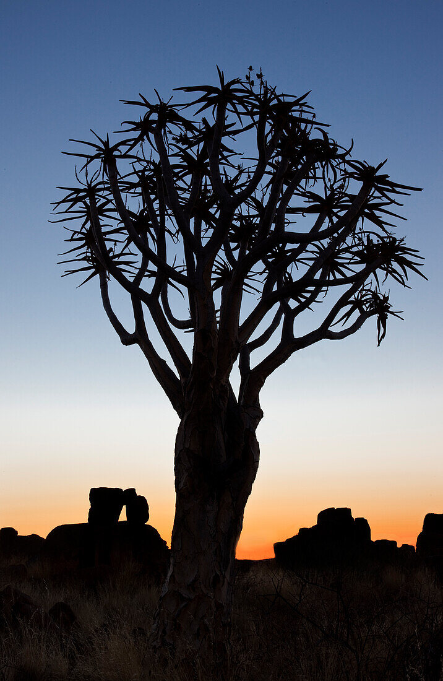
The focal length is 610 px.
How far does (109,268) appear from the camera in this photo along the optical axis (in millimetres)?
7680

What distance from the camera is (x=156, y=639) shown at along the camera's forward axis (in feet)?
20.3

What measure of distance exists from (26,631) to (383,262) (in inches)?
247

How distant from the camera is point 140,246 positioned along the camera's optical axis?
7.26 m

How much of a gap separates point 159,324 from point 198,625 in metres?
3.40

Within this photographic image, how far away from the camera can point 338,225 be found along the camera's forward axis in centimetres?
722

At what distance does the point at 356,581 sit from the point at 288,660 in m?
6.12

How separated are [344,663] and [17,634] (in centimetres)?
404

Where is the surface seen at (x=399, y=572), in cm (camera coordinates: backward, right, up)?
(-1210, 350, -458)

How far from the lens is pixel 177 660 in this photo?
5.85 meters

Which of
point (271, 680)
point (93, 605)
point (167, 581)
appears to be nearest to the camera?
point (271, 680)

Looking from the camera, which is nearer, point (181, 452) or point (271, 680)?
point (271, 680)

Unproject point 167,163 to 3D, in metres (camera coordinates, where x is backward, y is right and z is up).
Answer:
(-7.34, -0.64, 2.12)

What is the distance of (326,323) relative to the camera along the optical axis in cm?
799

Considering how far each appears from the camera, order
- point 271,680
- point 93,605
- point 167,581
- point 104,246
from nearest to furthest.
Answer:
point 271,680 < point 167,581 < point 104,246 < point 93,605

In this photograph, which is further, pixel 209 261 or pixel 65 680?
pixel 209 261

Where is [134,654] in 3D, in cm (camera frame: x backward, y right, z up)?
(-594, -84, -303)

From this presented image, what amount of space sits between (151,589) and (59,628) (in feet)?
9.93

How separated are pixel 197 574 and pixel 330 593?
170 inches

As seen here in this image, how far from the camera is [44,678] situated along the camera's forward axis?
600cm

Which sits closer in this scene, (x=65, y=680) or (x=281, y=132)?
(x=65, y=680)

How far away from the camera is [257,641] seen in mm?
6711

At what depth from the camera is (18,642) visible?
6.99m
